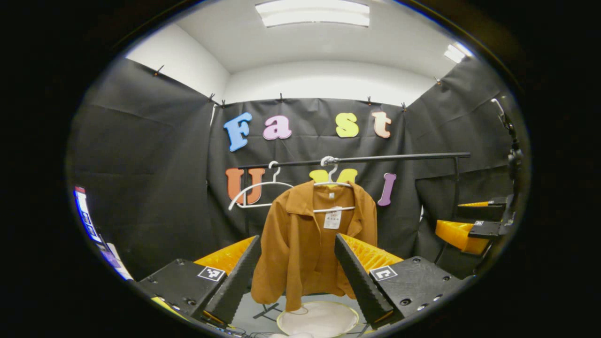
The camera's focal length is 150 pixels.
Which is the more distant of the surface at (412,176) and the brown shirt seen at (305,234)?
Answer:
The surface at (412,176)
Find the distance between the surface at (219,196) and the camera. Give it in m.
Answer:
1.001 meters
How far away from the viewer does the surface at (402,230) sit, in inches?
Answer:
34.2 inches
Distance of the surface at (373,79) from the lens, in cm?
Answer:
136.0 centimeters
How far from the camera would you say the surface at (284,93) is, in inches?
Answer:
44.1 inches
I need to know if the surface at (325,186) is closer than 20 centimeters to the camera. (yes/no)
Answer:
No
